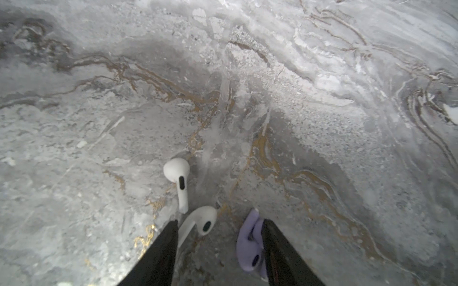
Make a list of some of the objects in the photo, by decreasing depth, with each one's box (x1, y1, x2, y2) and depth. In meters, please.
white wireless earbud: [163, 158, 190, 214], 0.108 m
white wireless earbud: [178, 206, 217, 248], 0.107 m
purple wireless earbud: [252, 219, 268, 280], 0.106 m
purple wireless earbud: [236, 209, 263, 272], 0.104 m

